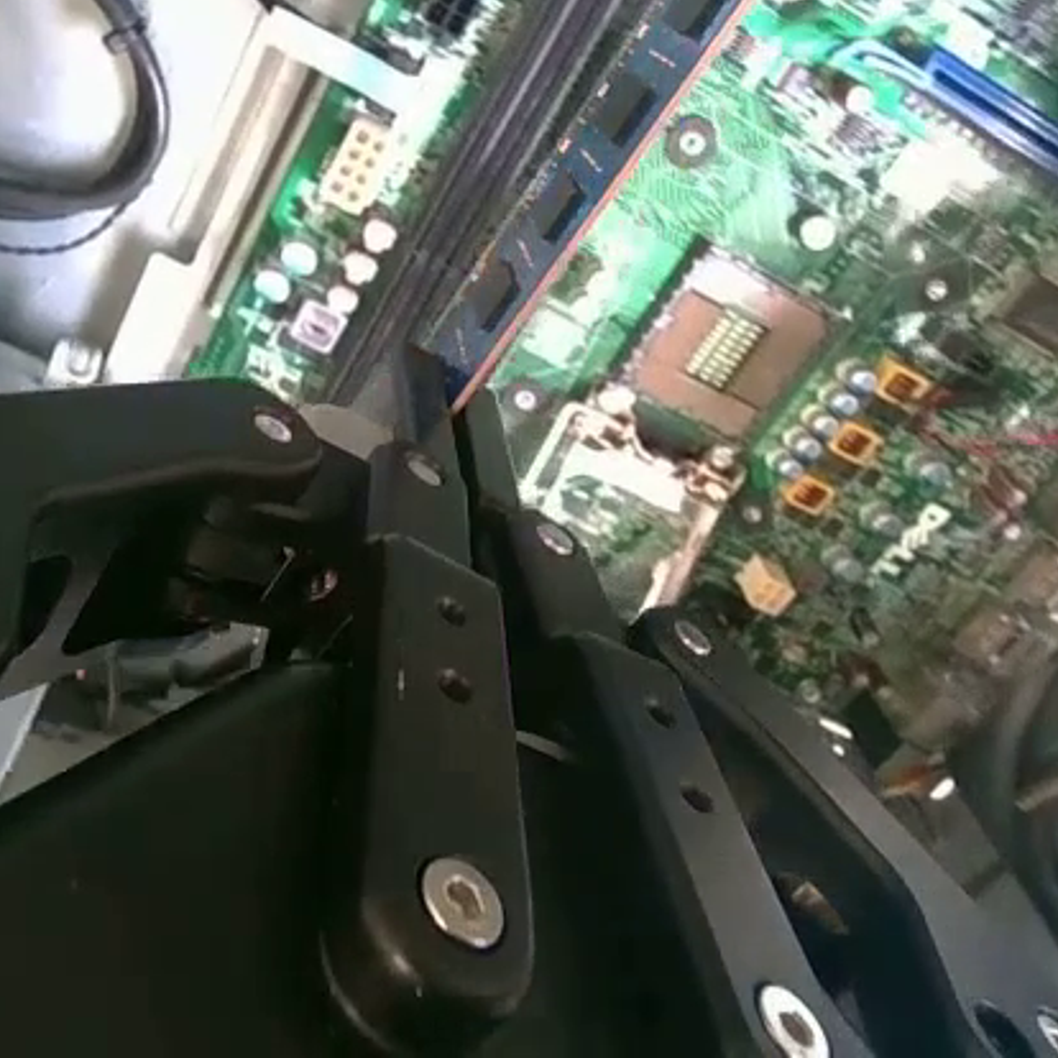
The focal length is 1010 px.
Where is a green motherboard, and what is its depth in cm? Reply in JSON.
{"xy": [849, 394], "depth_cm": 25.7}
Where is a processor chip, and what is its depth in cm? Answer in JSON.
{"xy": [732, 341], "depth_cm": 25.5}
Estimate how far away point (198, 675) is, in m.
0.32
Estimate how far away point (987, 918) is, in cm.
8.7
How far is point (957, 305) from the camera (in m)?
0.25
